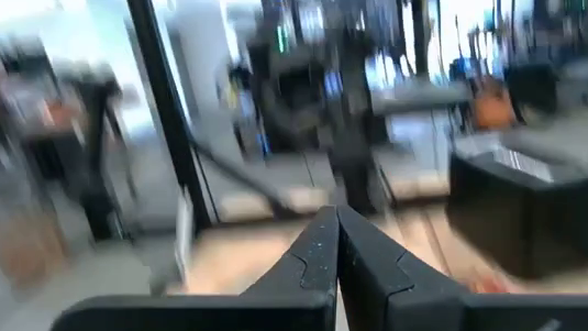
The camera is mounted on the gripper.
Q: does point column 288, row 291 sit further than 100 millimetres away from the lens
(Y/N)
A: N
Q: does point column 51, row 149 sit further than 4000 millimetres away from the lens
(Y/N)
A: N
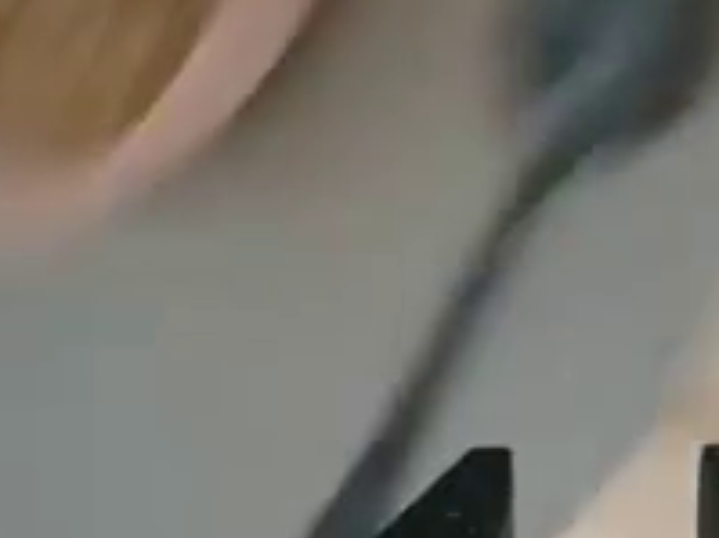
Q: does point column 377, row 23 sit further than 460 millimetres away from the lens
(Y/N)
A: N
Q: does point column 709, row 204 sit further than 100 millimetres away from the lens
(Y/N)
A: Y
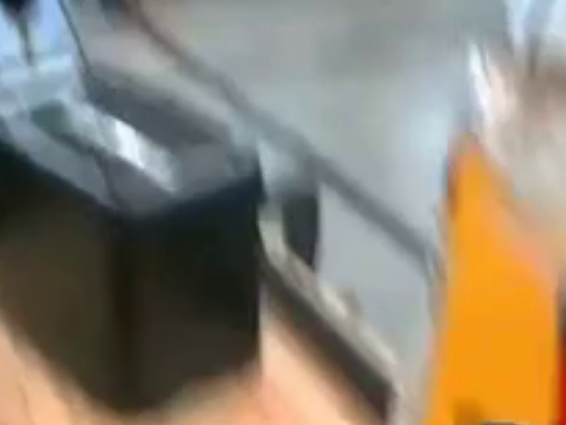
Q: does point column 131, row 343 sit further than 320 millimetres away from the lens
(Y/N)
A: Y
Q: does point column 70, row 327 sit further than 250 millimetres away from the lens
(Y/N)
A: Y
